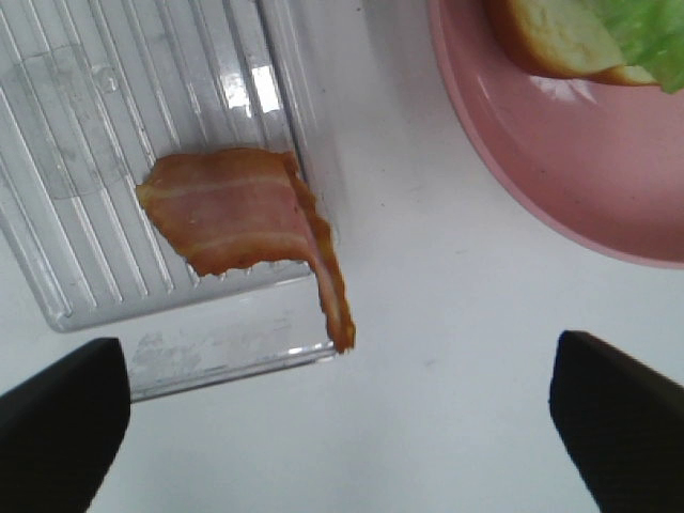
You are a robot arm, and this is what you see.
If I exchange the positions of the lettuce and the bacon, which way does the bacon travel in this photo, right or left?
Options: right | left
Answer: right
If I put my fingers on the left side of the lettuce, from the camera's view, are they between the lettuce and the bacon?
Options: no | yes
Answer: yes
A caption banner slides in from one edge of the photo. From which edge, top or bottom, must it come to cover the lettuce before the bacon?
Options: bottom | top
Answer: top
